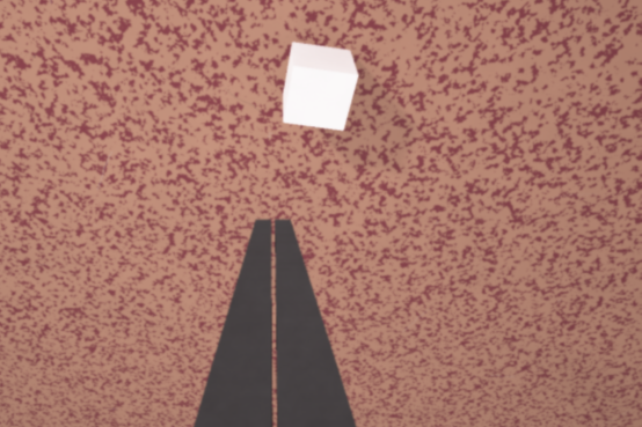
Determine how far the end effector tips are from the spot at pixel (364,387). I need it in cm.
The straight-line distance between the gripper tips and the spot at pixel (364,387) is 31.0 cm.
Determine how far the end effector tips are from the cube. I need it in cm.
The straight-line distance between the gripper tips and the cube is 9.0 cm.
Determine how far the end effector tips are from the spot at pixel (451,159). I need it in cm.
The straight-line distance between the gripper tips and the spot at pixel (451,159) is 15.6 cm.
